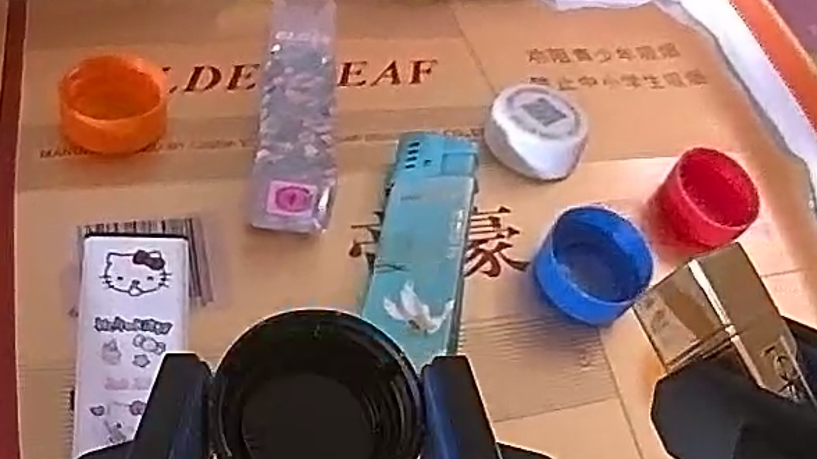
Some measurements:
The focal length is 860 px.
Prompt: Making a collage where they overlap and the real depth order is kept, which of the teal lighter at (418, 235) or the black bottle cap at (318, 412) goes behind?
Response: the teal lighter

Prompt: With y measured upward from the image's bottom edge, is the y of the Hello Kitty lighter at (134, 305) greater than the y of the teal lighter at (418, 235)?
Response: no

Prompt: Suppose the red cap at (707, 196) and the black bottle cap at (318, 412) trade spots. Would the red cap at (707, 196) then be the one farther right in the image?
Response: no

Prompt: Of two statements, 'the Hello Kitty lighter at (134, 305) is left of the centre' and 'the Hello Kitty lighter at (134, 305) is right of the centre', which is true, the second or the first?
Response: the first

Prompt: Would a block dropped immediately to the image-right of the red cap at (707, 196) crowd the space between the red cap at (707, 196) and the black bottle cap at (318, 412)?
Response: no

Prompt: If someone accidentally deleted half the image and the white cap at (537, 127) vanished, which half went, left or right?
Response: right

